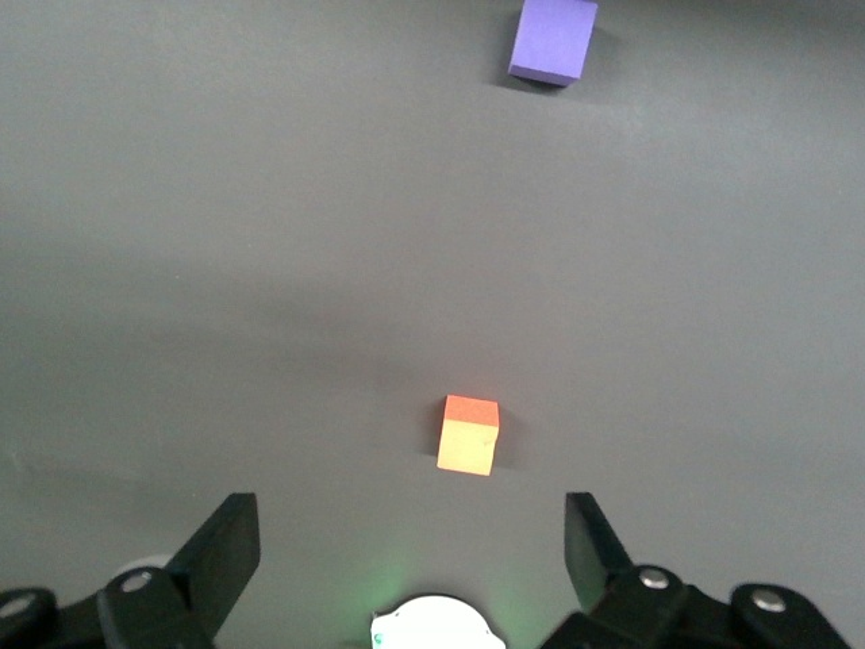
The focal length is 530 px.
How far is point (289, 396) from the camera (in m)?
0.64
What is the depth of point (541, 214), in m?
0.55
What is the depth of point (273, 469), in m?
0.67
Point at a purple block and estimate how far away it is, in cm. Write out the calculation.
Location: (554, 33)
Endpoints: (518, 30), (587, 46)
Apparent size = sqrt((587 - 518)**2 + (46 - 30)**2) = 71 px
True size ~ 6.1 cm
Depth = focal length * true size / apparent size = 530 * 6.1 / 71 = 45.5 cm
